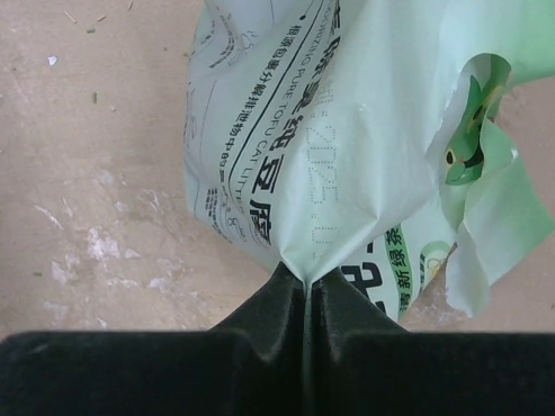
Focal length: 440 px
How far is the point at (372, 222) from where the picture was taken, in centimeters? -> 10.9 centimeters
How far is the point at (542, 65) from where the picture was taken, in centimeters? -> 16.1 centimeters
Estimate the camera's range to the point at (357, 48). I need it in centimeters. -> 11.6 centimeters
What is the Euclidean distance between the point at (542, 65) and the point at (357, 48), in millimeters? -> 93 millimeters
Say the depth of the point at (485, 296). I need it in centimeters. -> 29.7 centimeters
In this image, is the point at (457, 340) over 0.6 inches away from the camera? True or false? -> True
